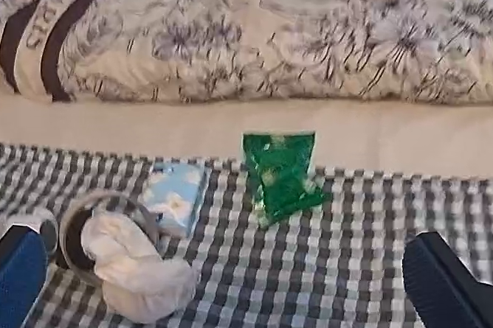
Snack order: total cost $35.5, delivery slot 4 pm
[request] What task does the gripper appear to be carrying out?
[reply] Picking up or sorting small items
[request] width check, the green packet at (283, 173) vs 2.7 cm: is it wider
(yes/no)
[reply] Yes.
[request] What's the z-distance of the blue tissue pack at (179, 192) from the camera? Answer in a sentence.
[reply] From the viewpoint of this photo, the blue tissue pack at (179, 192) is 41.3 cm away.
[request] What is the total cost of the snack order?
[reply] $35.5
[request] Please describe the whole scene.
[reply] A black-and-white checked cloth is spread over a pale surface, with a green packet, a blue packet with white flowers, a round ring-like item and a crumpled whitish bundle on it. Behind it is a cream fabric roll or cushion with a floral pattern. Dark gripper fingers with some blue on them reach in from the lower left and right corners.
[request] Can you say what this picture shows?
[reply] A few small items, including a shiny green packet and a light blue floral packet, lie on a checked cloth between two gripper fingers.
